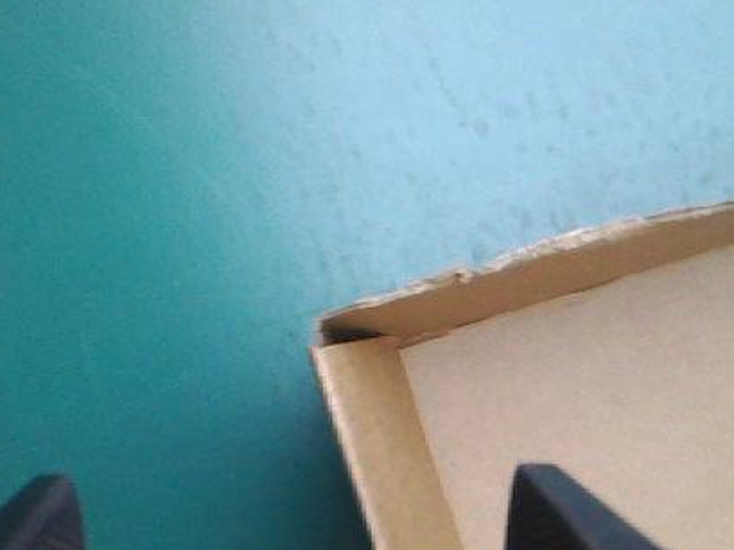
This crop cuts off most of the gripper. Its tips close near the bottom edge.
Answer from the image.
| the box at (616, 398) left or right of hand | Right. |
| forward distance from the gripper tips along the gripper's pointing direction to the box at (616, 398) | 15.1cm. |
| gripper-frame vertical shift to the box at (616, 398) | 5.7cm down. |
